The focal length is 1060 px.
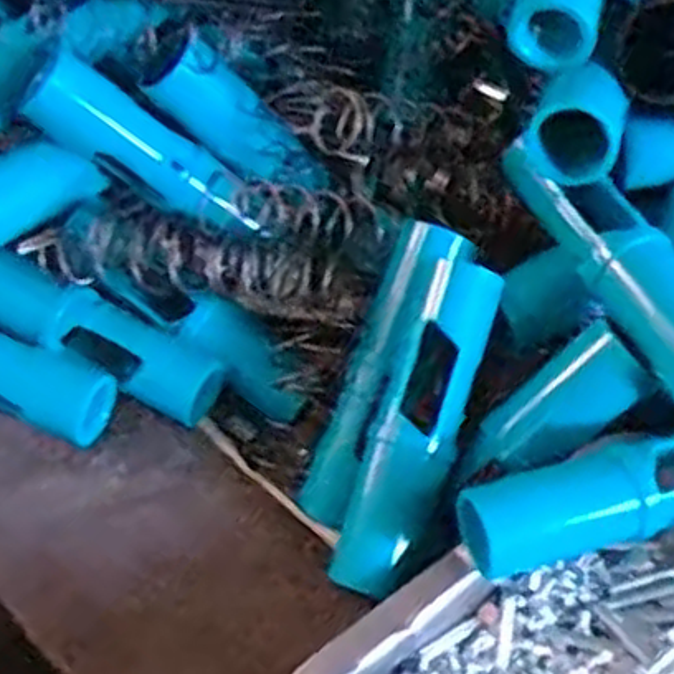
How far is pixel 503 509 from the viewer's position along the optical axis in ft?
1.079

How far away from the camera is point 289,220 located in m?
0.403

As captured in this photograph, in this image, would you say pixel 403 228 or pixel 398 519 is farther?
pixel 403 228

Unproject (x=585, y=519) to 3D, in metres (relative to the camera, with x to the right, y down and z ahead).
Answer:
(0.079, 0.058, 0.330)

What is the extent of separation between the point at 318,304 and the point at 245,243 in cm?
3.6

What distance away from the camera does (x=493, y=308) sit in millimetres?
375

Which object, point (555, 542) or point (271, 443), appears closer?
point (555, 542)

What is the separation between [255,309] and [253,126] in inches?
2.90

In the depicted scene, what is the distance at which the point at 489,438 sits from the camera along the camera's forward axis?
36.7cm

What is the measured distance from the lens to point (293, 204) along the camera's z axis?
0.403 metres

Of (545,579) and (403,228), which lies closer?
(545,579)

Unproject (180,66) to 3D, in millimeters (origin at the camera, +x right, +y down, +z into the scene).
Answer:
(-57, -99, 399)

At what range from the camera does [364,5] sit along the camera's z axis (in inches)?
16.52

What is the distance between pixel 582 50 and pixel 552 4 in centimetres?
1.8

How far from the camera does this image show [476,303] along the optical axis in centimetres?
37.3

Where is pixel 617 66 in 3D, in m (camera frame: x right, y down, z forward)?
(0.099, -0.094, 0.380)

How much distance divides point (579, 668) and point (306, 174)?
0.205 meters

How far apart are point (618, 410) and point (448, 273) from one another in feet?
0.248

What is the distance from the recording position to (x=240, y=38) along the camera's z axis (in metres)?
0.407

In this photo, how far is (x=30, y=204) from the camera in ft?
1.336

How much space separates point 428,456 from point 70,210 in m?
0.170
